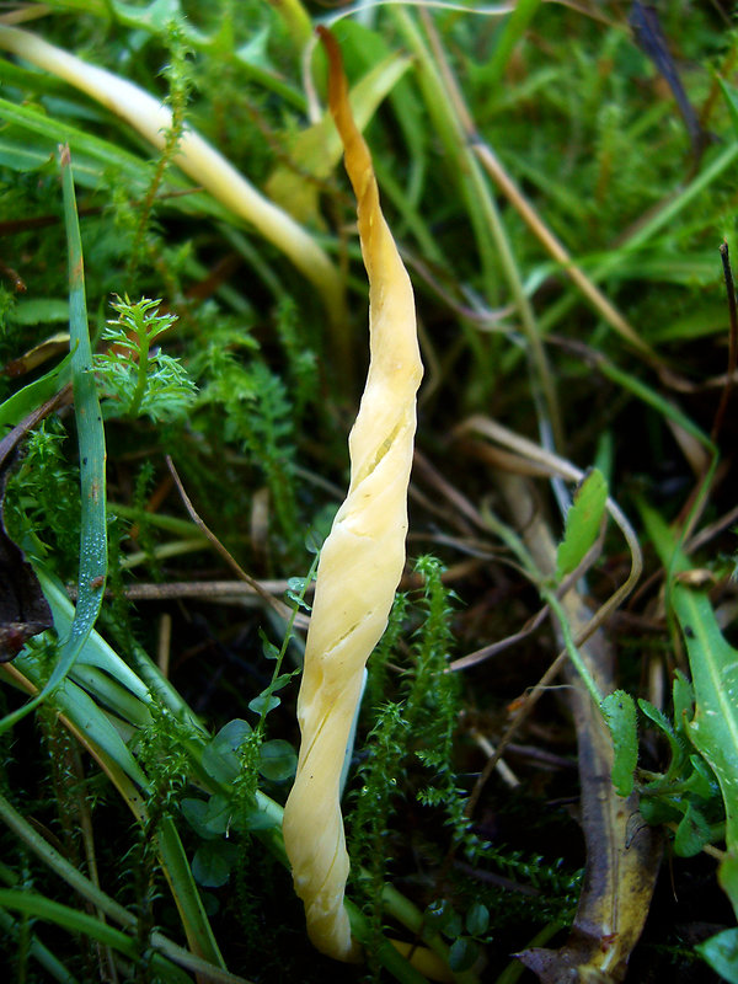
1. Regardless of distance from the camera, is the small green leaf at (582, 523) or the second pale fungus stalk at (351, 560) bigger?
The second pale fungus stalk.
2. For my lab report, what is the width of the small green leaf at (582, 523)? A rough figure will do.
Roughly 4 mm.
3. Let's figure out how wide the green plant sprout at (142, 365) is. A rough figure will do.
Roughly 8 mm.
4. Range to the green plant sprout at (142, 365)? A rough figure will do.
Roughly 95 mm.
5. If I drew a straight line from the green grass blade at (187, 894) to the second pale fungus stalk at (351, 560), how long would it be? A rough figure will do.
Roughly 35 mm.
